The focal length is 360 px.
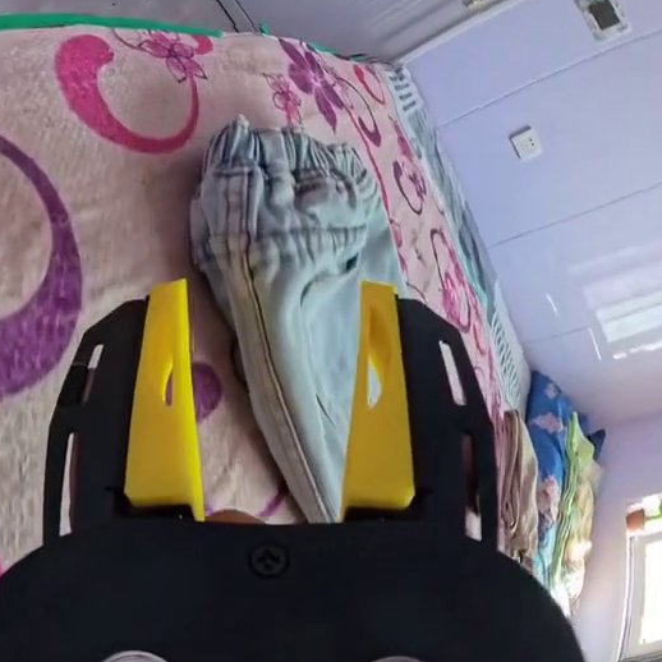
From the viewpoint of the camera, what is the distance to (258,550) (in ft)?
0.171

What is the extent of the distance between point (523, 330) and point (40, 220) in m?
1.942

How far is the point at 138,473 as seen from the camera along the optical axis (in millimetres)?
64

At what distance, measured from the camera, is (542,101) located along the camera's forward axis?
44.01 inches

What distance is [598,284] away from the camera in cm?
144.5

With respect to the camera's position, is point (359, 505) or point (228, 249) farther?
point (228, 249)

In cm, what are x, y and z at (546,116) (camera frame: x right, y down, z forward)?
(90.2, -81.0, 114.7)

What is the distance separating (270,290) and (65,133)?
157 mm

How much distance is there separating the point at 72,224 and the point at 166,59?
0.184 metres

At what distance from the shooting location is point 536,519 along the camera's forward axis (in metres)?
0.881

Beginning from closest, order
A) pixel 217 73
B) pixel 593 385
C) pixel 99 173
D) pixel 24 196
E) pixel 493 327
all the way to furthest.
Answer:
pixel 24 196, pixel 99 173, pixel 217 73, pixel 493 327, pixel 593 385

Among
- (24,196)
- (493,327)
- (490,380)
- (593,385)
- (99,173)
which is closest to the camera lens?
(24,196)

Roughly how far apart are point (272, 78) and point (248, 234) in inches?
11.52

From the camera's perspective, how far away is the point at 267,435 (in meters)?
0.227

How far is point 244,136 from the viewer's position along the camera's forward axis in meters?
0.201

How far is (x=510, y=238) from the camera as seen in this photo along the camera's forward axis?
1493 mm

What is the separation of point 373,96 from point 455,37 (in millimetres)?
855

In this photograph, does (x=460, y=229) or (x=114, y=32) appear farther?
(x=460, y=229)

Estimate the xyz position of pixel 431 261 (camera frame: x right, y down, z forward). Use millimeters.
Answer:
(211, -140, 726)

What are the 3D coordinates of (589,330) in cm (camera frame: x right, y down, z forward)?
(131.0, 3.7, 157.9)

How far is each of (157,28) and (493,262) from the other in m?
1.639

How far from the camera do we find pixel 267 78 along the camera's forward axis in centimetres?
34.4

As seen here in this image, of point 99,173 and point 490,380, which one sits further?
point 490,380
